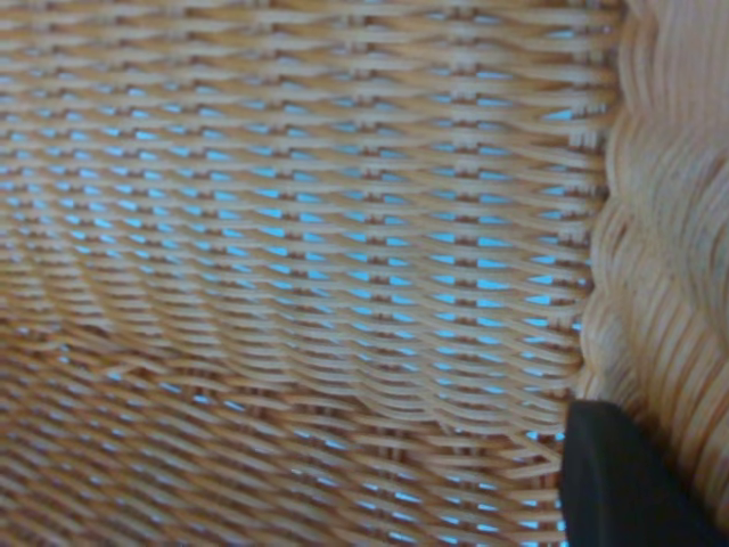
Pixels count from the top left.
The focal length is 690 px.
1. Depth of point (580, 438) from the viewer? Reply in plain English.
In this image, the depth of point (580, 438) is roughly 115 mm.
